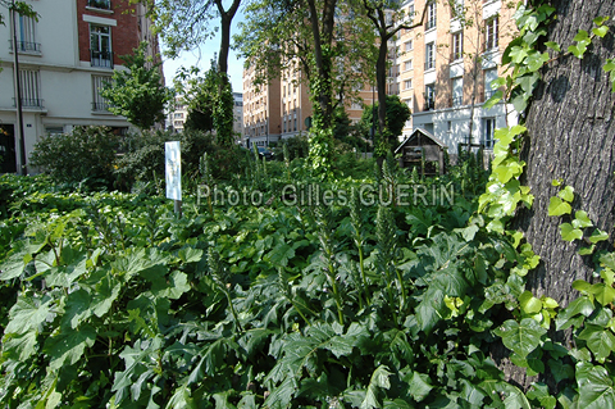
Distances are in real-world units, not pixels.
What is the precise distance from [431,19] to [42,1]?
27.7m

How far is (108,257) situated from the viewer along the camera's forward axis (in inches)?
105

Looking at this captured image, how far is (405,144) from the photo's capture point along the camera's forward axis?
12.1 meters

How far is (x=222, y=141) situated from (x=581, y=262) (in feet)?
38.2

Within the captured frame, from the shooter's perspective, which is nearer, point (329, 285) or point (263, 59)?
point (329, 285)

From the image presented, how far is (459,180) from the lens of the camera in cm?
418

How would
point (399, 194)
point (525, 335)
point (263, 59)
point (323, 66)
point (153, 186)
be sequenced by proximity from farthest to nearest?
point (263, 59)
point (323, 66)
point (153, 186)
point (399, 194)
point (525, 335)

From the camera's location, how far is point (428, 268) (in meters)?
2.00

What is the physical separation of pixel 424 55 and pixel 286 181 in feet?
105

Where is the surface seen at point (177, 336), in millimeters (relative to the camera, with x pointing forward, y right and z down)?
(2378, -748, 760)

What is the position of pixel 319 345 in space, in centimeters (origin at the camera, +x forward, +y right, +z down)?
(171, 6, 60)

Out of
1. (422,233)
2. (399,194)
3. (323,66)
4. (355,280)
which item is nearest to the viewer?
(355,280)

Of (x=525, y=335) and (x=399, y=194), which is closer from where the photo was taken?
(x=525, y=335)

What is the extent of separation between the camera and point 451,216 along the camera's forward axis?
9.49ft

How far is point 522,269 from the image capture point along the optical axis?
1.82 meters

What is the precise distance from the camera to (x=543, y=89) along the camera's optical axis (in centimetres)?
178

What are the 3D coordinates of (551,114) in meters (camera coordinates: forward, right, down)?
(1.77, 1.14, -0.42)

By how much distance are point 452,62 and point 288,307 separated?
3109 centimetres

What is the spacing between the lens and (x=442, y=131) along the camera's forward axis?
1213 inches

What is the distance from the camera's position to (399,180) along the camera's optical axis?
415 cm

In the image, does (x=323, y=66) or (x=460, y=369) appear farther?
(x=323, y=66)

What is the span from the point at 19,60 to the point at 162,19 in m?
15.9

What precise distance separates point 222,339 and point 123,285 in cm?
81
